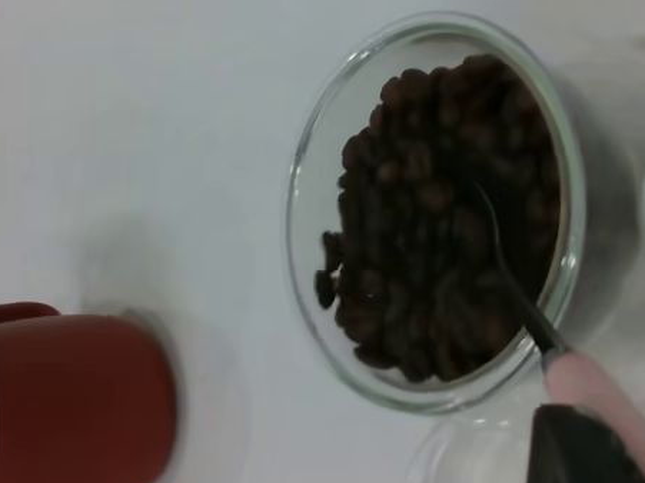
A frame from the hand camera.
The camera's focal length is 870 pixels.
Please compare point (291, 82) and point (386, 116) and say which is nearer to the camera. point (386, 116)
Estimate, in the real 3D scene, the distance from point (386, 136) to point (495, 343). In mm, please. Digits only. 60
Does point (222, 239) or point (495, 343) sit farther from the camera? point (222, 239)
